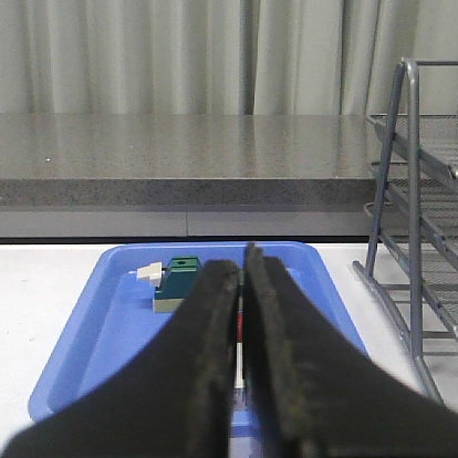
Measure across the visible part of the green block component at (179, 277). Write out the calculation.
Actual size: about 6.5 cm
Opposite edges: (161, 311), (191, 256)
Size in pixels = sqrt((191 - 161)^2 + (311 - 256)^2) = 63 px
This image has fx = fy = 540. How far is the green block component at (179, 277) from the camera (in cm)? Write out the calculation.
Distance = focal length * actual size / size in pixels = 540 * 6.5 / 63 = 55.7 cm
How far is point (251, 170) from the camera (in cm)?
78.1
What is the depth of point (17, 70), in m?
1.28
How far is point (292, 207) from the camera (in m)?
0.76
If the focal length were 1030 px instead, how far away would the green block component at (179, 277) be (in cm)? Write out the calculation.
Distance = focal length * actual size / size in pixels = 1030 * 6.5 / 63 = 106.3 cm
